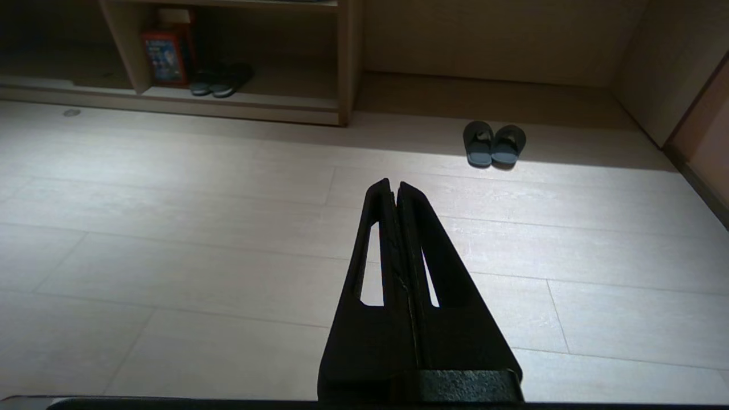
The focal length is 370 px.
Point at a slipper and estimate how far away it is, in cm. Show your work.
Pixel: (510, 140)
Edges: (493, 138), (521, 152)
Apparent size = √((521 - 493)² + (152 - 138)²) = 31 px
Physical size ≈ 10.7 cm
Depth = focal length × physical size / apparent size = 370 × 10.7 / 31 = 127.7 cm
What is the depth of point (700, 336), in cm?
80.9
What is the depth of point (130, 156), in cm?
123.8
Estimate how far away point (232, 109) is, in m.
1.408
